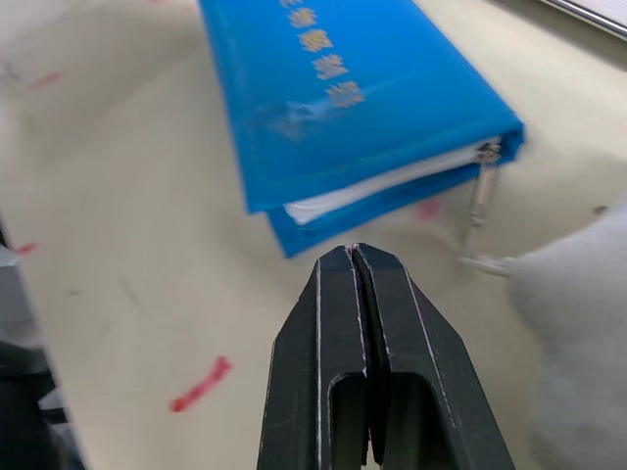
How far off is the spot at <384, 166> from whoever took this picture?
Maybe 10.9 cm.
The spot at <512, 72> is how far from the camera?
14.1 cm from the camera.
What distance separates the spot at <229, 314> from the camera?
Somewhere near 12.2 cm.
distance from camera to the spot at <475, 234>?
Around 11.5 cm.
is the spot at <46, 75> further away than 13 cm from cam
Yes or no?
yes
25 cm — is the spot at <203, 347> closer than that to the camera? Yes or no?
yes
